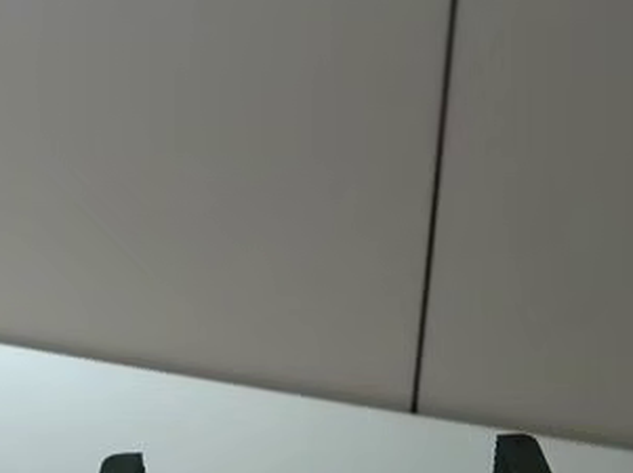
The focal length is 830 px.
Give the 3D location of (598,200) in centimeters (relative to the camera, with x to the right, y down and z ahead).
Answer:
(17.0, -2.1, 50.6)

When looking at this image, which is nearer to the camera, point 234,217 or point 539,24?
point 539,24

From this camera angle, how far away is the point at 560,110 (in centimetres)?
49.3

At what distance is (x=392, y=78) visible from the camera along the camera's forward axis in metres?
0.511

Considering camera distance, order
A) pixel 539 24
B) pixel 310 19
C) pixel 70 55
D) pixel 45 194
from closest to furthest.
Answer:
pixel 539 24 → pixel 310 19 → pixel 70 55 → pixel 45 194

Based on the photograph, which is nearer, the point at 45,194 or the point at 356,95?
the point at 356,95

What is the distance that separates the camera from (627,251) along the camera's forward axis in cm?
51.3

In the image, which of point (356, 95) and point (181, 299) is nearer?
point (356, 95)

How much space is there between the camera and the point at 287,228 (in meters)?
0.567

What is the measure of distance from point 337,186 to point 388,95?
6.9 centimetres

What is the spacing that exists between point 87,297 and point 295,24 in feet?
0.879

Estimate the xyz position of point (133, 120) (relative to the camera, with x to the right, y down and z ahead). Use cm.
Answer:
(-12.6, -7.9, 56.7)

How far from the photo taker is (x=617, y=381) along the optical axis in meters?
0.546

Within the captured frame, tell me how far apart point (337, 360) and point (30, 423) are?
0.217 metres

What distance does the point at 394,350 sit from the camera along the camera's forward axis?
579 mm

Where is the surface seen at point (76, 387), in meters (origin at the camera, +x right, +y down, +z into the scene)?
(-0.176, 0.111, 0.599)

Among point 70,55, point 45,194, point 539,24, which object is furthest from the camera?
point 45,194

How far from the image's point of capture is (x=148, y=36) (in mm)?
541

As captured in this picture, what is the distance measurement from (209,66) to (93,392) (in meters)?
0.248

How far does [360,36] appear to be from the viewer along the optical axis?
507 millimetres

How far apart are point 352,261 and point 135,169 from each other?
0.165 m

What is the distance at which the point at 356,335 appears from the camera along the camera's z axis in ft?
1.913

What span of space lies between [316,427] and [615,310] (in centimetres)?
21.1
